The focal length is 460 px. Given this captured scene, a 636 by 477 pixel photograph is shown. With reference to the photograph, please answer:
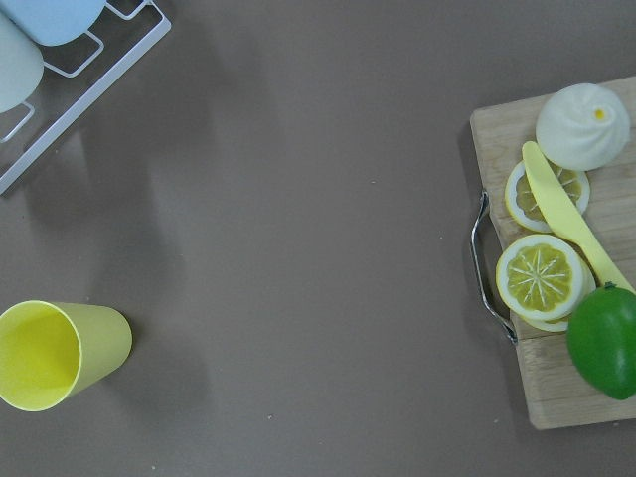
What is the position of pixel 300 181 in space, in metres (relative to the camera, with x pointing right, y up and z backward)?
(-0.015, 0.050, -0.383)

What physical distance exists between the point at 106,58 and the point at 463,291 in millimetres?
369

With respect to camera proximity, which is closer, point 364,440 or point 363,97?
point 364,440

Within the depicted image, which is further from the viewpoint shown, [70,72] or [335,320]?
[70,72]

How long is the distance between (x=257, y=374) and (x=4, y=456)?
0.787 ft

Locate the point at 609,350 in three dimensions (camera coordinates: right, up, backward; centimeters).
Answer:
(17.8, -6.7, -28.1)

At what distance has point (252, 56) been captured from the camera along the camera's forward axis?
1.312 ft

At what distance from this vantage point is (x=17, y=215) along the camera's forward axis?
41.9cm

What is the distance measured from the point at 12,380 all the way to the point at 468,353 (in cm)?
33.3

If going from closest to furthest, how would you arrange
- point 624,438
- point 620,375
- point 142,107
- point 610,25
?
point 620,375
point 624,438
point 610,25
point 142,107

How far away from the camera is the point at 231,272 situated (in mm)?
384

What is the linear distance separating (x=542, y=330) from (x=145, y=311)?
0.312m

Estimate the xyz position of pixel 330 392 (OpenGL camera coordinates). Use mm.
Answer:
(9, -118, -362)

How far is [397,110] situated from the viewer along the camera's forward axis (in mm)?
375

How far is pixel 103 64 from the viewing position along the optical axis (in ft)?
1.365

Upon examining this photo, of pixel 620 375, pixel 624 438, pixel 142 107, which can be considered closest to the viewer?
pixel 620 375

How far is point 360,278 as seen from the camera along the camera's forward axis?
367 millimetres

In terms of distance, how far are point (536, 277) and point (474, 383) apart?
92mm

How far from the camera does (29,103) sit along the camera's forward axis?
16.76 inches

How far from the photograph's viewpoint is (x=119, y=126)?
1.356 ft

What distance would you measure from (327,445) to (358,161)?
226mm

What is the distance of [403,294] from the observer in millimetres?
361

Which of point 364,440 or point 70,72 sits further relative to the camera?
point 70,72
